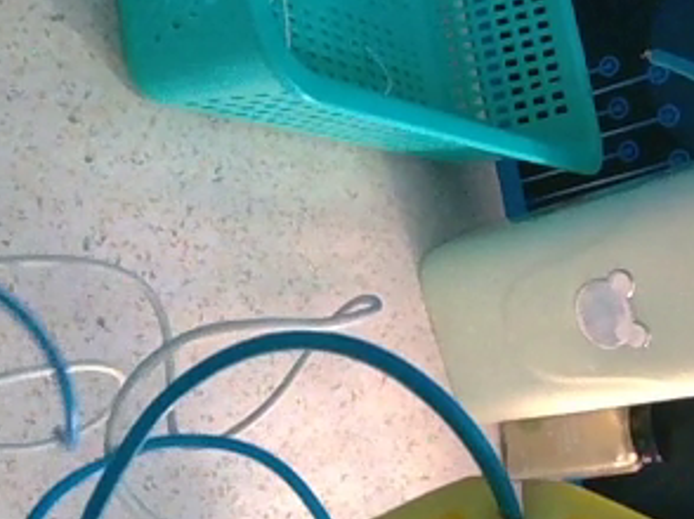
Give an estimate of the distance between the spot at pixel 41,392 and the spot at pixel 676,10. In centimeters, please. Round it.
about 56 cm
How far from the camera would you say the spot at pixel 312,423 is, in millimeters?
about 471 mm
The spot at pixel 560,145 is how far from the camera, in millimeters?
about 551 mm
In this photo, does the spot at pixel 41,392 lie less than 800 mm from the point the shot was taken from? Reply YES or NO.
YES
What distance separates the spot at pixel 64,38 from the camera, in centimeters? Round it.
about 40 cm
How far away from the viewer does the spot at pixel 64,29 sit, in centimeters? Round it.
about 40 cm
